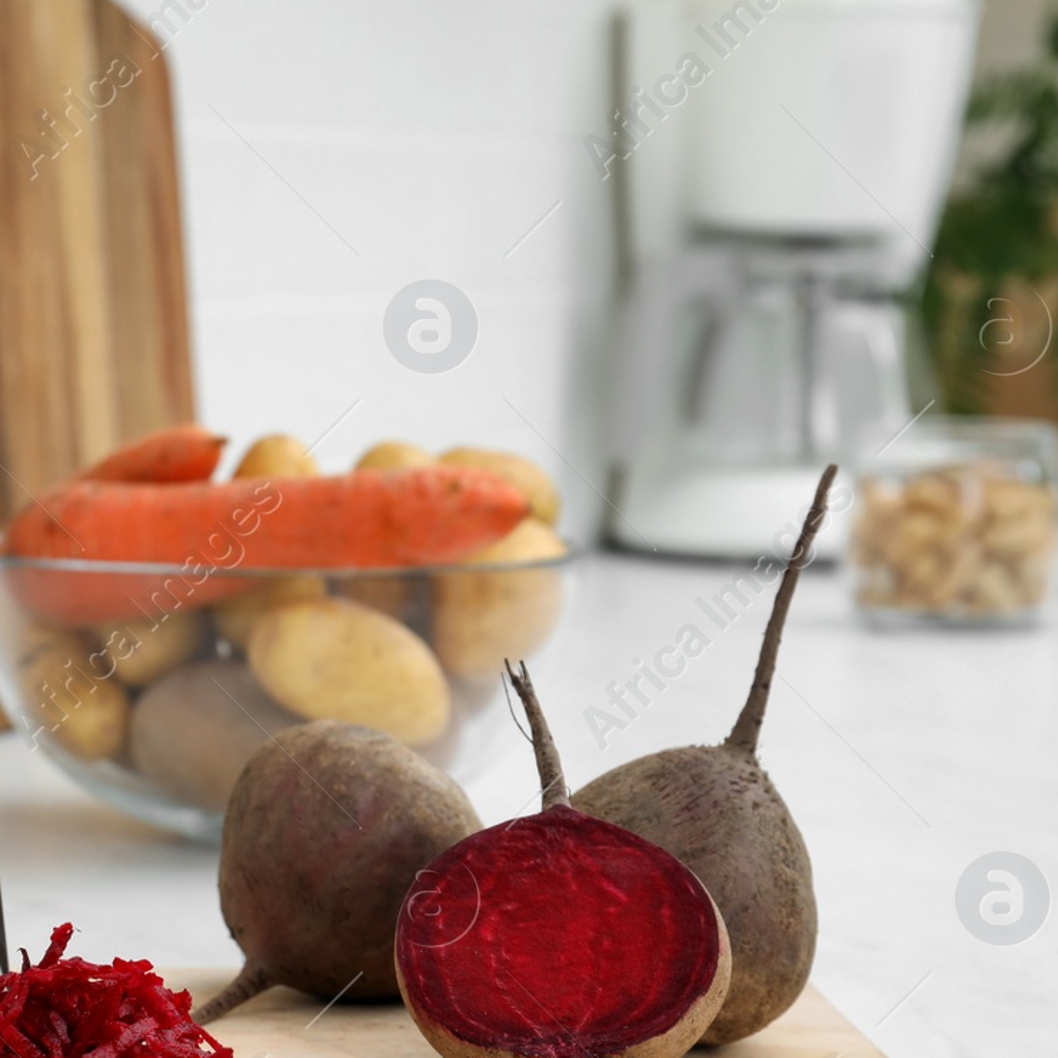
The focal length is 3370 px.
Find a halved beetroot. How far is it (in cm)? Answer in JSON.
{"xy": [561, 952], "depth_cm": 79.1}
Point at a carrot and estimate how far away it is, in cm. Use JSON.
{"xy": [249, 531], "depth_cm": 104.1}
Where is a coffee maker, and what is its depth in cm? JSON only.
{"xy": [774, 240], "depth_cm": 188.9}
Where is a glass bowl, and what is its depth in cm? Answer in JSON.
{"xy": [249, 662], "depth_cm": 104.3}
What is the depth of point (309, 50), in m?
1.576
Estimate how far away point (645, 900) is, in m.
0.790
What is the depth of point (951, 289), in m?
2.158
